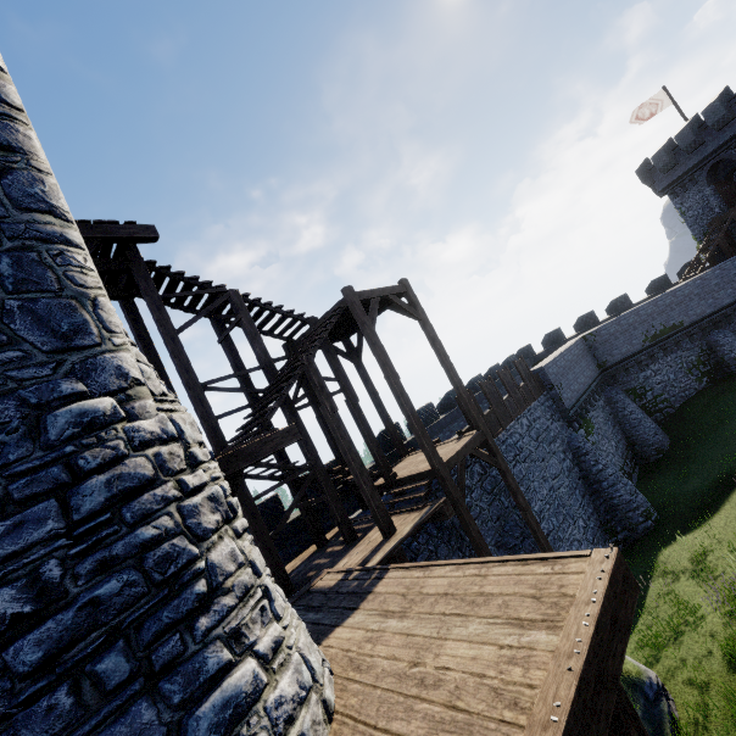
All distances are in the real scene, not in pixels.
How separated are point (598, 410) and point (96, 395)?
26.4 meters

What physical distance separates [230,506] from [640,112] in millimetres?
41952

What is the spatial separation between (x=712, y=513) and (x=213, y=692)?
21236 mm

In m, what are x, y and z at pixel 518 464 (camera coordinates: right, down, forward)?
(6.19, 3.99, 16.15)

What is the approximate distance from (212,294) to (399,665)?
1040 cm

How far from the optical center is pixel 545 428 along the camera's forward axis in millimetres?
18909

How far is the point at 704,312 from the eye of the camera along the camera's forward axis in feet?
86.4

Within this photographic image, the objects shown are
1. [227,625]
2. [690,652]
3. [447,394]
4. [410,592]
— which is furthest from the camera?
[447,394]

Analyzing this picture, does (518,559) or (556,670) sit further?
(518,559)

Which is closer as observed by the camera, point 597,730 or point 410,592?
point 597,730

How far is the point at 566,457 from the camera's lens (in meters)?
19.0

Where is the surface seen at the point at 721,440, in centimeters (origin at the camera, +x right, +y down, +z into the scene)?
(1866, 382, 2074)

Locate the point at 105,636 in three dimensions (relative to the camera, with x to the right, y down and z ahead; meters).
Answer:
(-2.44, 2.50, 3.62)

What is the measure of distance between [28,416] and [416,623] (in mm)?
5443

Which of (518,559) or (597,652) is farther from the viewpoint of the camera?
(518,559)

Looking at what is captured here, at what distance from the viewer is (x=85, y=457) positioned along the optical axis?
4075 mm

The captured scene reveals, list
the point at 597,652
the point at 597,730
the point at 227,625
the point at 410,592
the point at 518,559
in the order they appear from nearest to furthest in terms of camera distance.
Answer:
the point at 597,730 < the point at 597,652 < the point at 227,625 < the point at 518,559 < the point at 410,592

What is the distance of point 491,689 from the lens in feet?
12.6

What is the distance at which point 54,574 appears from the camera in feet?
11.8

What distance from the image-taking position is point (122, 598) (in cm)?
378

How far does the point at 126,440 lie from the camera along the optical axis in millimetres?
4416

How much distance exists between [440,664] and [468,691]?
0.61m

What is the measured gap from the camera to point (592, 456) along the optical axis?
63.6 feet
